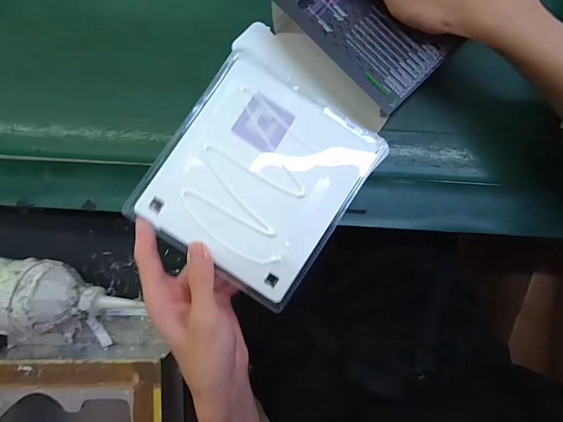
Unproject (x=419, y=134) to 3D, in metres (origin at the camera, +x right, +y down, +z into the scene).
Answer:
(0.151, -0.085, 0.357)

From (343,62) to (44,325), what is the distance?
38.7cm

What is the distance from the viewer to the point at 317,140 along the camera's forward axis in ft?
0.936

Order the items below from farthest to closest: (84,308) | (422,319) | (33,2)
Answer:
(33,2) → (422,319) → (84,308)

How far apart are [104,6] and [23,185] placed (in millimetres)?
462

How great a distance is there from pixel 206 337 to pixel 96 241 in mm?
222

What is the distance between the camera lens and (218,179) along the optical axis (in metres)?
0.273

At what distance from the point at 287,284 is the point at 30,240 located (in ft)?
0.999

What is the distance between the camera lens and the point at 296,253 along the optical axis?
0.902 ft

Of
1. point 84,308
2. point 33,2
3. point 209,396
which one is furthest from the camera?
point 33,2

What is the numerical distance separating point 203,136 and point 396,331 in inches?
14.14

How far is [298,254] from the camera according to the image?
27.5 cm

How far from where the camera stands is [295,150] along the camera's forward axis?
280mm

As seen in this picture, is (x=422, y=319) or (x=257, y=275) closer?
(x=257, y=275)

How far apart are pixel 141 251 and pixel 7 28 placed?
52.2 centimetres

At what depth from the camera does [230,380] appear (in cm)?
26.2

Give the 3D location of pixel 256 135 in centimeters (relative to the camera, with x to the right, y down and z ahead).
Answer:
(-2.2, -6.4, 27.5)

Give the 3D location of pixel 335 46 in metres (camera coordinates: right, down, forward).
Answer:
(0.051, -0.156, 0.305)

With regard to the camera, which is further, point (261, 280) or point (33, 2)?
point (33, 2)

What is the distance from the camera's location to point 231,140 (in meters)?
0.274

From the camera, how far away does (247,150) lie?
27.4cm

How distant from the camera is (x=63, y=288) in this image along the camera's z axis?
1.081 ft

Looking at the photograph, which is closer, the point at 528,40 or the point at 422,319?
the point at 528,40
